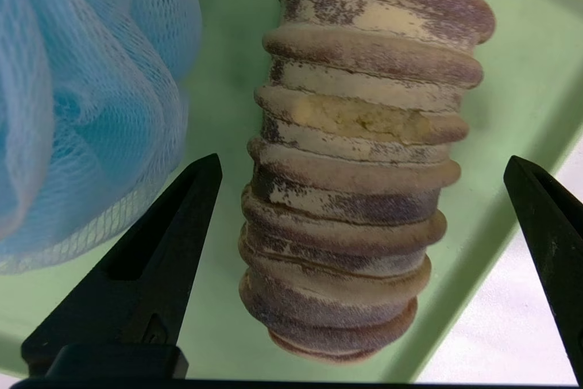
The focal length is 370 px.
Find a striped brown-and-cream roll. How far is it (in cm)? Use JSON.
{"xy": [375, 69], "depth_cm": 9.3}
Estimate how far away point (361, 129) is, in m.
0.10
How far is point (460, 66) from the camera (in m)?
0.10
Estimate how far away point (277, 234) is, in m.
0.11
